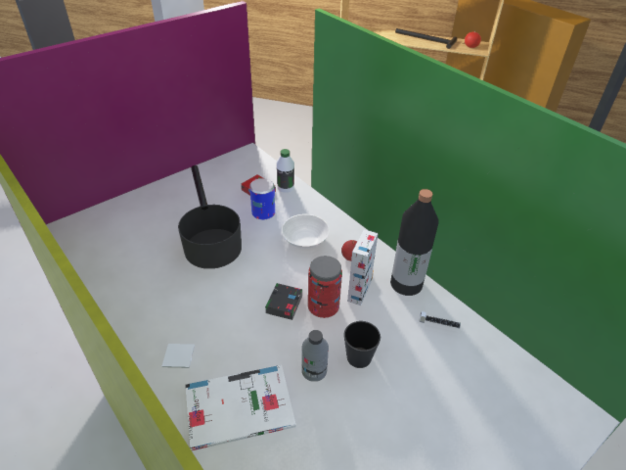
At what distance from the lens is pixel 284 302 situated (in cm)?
129.2

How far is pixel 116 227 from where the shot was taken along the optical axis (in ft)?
5.011

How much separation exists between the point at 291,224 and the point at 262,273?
19.7cm

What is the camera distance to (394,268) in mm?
1330

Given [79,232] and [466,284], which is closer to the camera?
[79,232]

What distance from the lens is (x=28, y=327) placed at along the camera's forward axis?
94.45 inches

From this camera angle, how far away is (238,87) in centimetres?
171.1

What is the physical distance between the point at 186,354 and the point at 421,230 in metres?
0.627

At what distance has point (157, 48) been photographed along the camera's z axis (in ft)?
4.780

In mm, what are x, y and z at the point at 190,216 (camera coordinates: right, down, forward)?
(-352, -52, 1454)

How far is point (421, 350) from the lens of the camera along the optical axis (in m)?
1.227

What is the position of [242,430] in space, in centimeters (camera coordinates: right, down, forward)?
(-14.8, 40.7, 105.8)

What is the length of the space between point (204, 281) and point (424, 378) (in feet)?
2.044

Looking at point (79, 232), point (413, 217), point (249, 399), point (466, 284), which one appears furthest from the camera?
point (466, 284)

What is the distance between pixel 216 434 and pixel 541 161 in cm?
103.7

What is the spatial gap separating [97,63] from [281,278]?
0.766 m

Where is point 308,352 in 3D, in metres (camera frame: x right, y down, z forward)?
(-0.010, 0.255, 1.096)

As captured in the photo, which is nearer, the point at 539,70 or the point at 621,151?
the point at 621,151

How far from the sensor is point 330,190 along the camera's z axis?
7.134 feet

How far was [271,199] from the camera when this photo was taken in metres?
1.523

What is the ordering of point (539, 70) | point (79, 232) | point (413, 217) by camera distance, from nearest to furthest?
point (413, 217)
point (79, 232)
point (539, 70)

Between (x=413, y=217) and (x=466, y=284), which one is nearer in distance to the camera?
(x=413, y=217)

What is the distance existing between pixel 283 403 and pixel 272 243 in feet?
1.706
